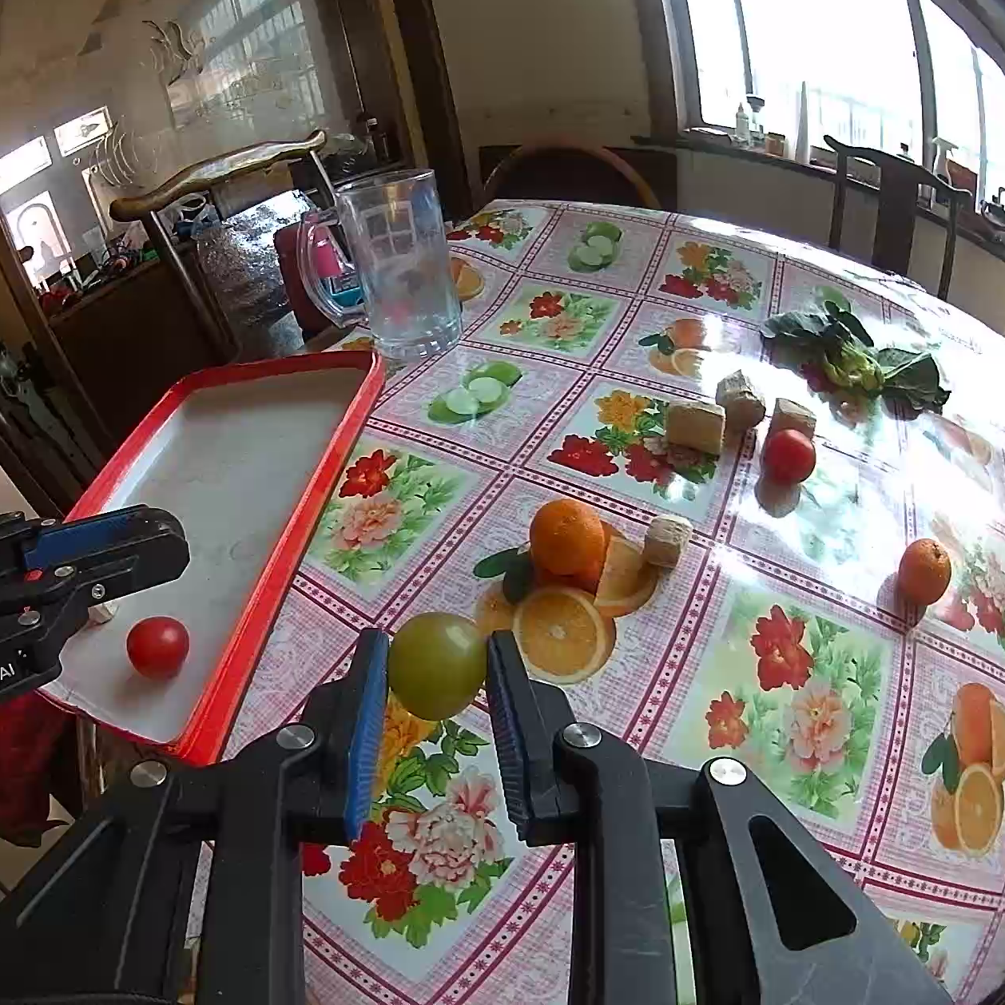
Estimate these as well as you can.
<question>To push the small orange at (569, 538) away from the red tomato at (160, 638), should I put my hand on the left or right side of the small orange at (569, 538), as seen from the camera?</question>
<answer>left</answer>
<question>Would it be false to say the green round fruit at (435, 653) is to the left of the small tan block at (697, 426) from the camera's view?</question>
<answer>no</answer>
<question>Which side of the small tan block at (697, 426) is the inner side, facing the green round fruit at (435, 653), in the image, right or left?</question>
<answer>left</answer>
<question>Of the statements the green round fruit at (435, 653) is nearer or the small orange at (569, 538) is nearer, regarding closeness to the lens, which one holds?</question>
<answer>the green round fruit is nearer</answer>
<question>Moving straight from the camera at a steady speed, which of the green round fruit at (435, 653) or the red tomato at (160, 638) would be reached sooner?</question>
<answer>the green round fruit</answer>
